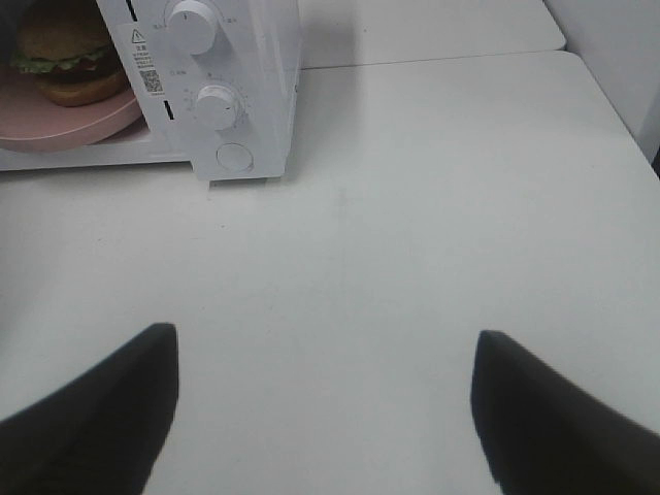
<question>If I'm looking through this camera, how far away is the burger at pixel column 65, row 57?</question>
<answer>0.553 metres.</answer>
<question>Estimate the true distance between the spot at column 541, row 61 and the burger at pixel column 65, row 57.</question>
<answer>0.556 metres.</answer>
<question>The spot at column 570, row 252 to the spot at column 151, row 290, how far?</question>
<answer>0.370 metres.</answer>
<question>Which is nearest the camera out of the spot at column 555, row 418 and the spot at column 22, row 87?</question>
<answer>The spot at column 555, row 418.</answer>
